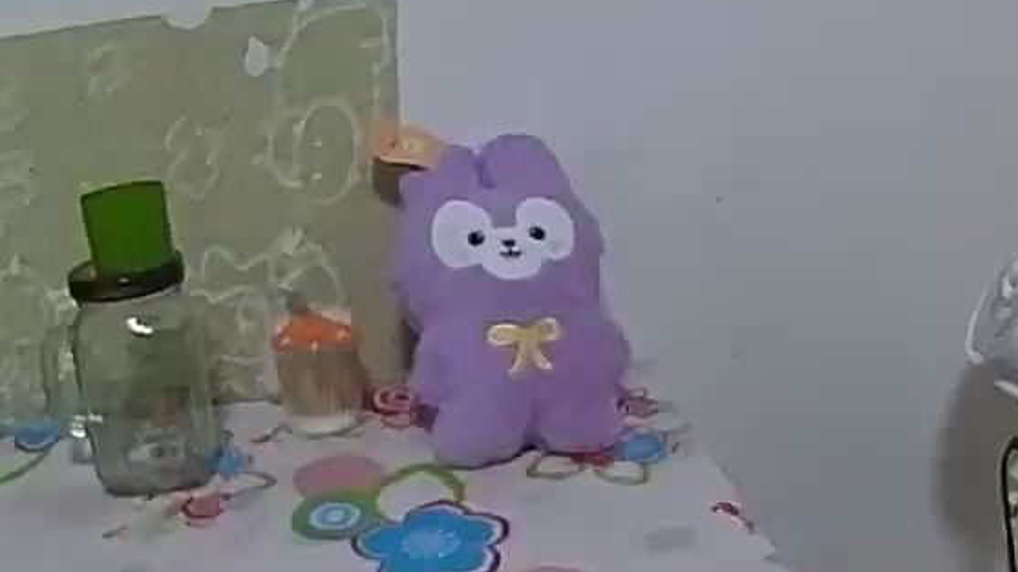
Looking at the picture, would you say the green lid is left or right of the purple plush bunny?
Answer: left
Is the purple plush bunny slimmer than 9 cm? Write 1 for yes and 0 for no.
Answer: 0
